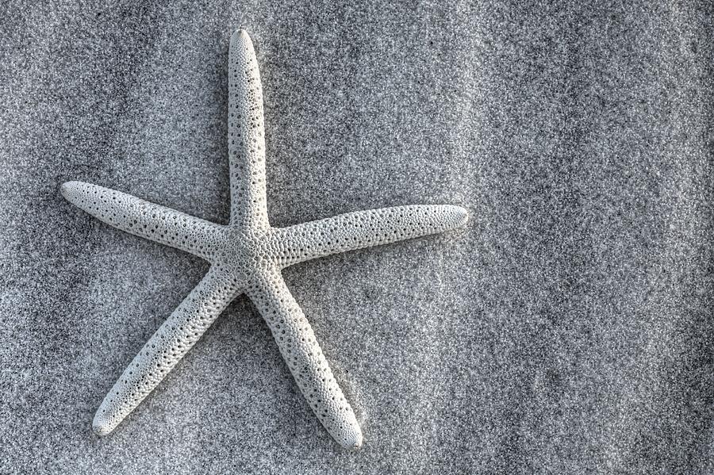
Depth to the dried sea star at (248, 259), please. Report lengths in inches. About 9.0 inches
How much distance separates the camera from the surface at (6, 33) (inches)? About 9.5 inches
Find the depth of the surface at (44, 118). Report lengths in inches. About 9.5 inches
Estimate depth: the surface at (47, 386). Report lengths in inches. About 9.4 inches
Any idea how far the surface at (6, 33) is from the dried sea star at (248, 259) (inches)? About 3.4 inches
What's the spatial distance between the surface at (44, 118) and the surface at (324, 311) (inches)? About 3.4 inches
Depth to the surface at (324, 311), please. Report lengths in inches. About 9.4 inches
